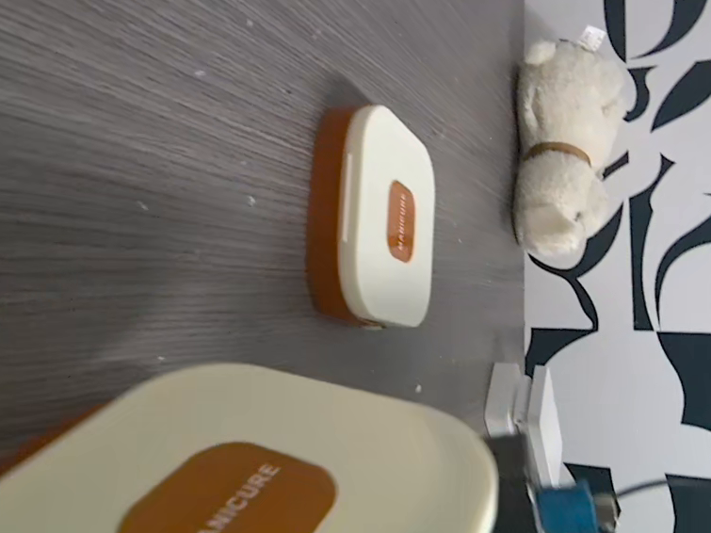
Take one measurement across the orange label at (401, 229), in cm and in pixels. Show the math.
Actual size ≈ 4.0 cm
Edge pixels: (401, 183), (401, 260)
Apparent size = 260 - 183 = 77 px
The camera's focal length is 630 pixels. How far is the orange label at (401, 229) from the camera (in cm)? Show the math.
Distance = focal length · actual size / apparent size = 630 · 4.0 / 77 = 32.7 cm
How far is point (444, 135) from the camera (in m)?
0.53
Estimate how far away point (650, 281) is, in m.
0.81
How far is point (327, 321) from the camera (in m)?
0.33
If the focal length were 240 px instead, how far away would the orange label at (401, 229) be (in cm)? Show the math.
Distance = focal length · actual size / apparent size = 240 · 4.0 / 77 = 12.5 cm
